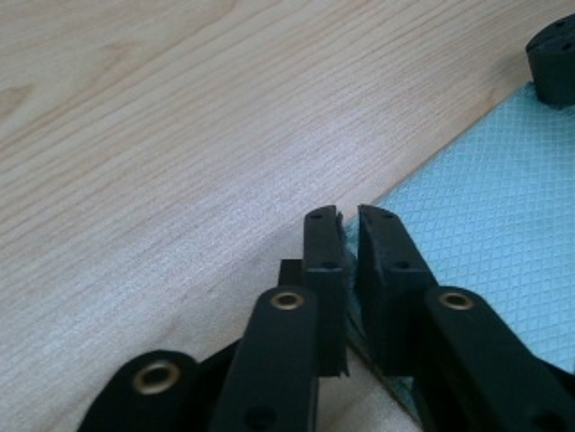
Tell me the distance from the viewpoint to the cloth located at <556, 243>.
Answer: 11.7 centimeters
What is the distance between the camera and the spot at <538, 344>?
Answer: 8.9 centimeters
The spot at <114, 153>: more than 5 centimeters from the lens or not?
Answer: Yes
